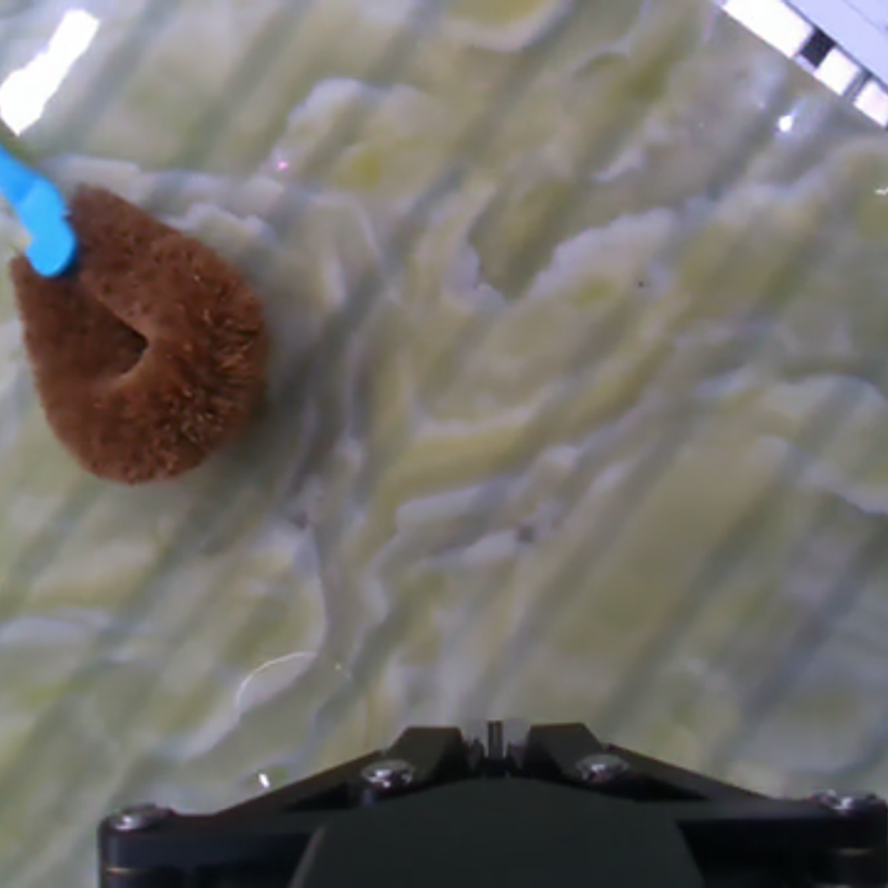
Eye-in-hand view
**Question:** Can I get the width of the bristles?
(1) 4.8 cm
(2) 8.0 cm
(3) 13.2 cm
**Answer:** (2)

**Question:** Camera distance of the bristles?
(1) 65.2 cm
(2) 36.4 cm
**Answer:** (2)

